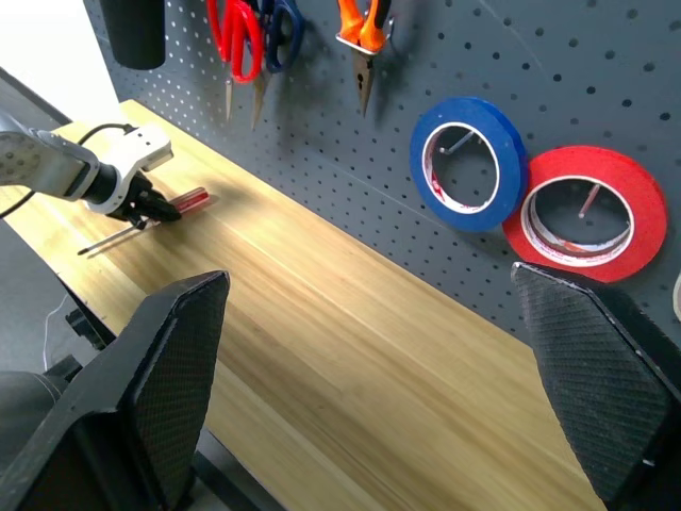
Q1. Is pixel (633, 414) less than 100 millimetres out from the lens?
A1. Yes

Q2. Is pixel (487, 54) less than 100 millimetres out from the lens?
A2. No

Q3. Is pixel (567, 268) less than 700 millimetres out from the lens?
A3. Yes

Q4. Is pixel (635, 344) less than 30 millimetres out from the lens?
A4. No

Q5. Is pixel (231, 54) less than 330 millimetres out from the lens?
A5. No

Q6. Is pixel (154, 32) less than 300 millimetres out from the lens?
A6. No

